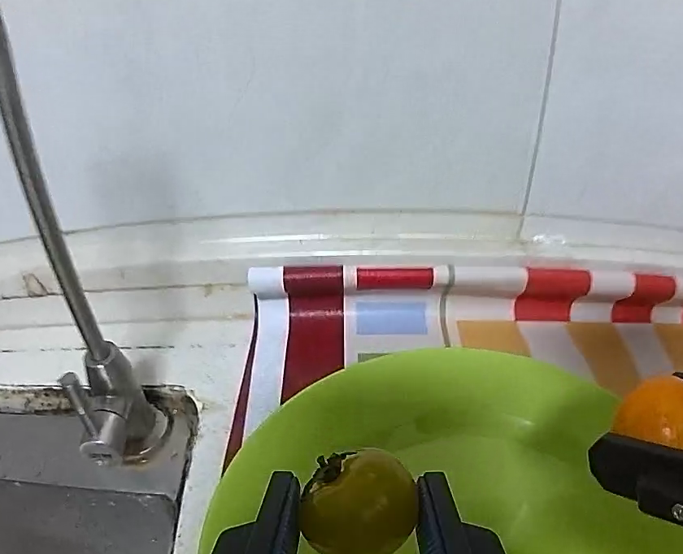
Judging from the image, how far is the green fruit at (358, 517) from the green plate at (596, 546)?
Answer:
approx 0.135 m
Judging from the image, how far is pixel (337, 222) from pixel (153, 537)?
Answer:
approx 0.197 m
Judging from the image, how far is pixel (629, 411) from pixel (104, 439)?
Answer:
approx 0.206 m
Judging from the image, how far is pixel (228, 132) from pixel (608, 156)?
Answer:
approx 0.206 m
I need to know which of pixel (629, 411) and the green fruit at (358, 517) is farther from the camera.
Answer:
It would be pixel (629, 411).
